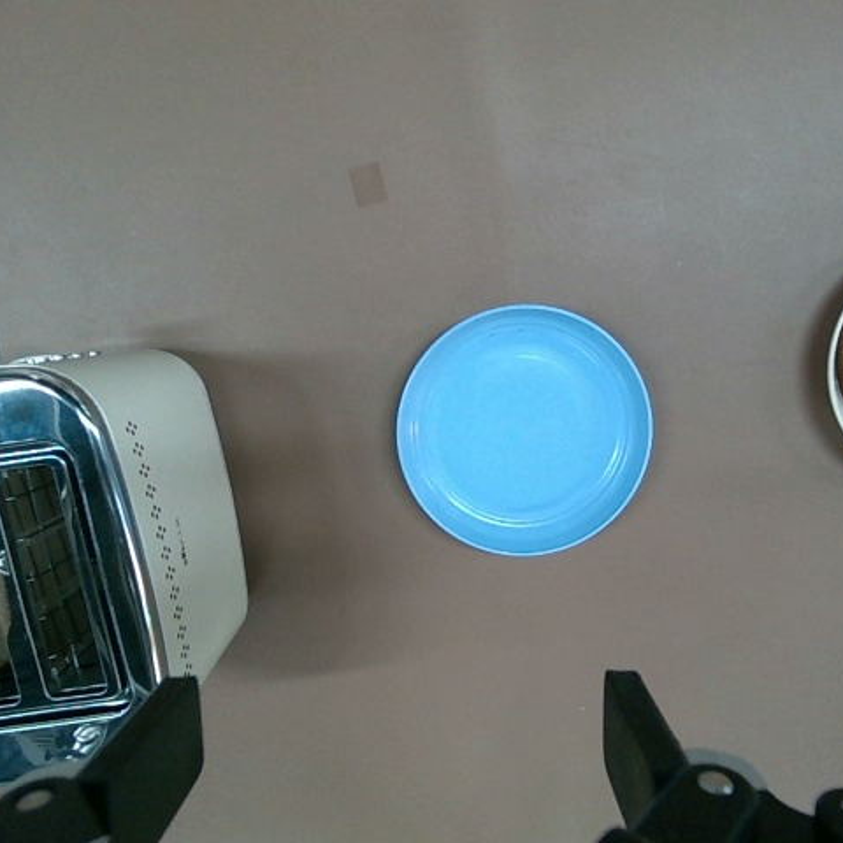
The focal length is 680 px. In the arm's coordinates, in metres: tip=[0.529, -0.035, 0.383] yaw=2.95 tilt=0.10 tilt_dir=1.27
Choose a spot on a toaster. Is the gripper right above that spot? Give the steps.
Toaster: pixel (181, 510)
Spot straight below the gripper: (442, 415)
Gap right in the picture ≈ -0.170 m
Gap up in the picture ≈ -0.042 m
Picture right, in the arm's axes = (cos(yaw), sin(yaw)) = (cos(2.95), sin(2.95)) = (-0.982, 0.190)
Picture up, in the arm's axes = (-sin(yaw), cos(yaw)) = (-0.190, -0.982)
Move = gap right × picture right + gap up × picture up = -0.170 × (-0.982, 0.190) + (-0.042) × (-0.190, -0.982) = (0.175, 0.009) m
Target = tip + move = (0.529, -0.035) + (0.175, 0.009) = (0.704, -0.026) m
Length of the move = √(0.175² + 0.009²) = 0.175 m
Lined up (within 0.02 m)? 0.175 ≥ 0.02, so no
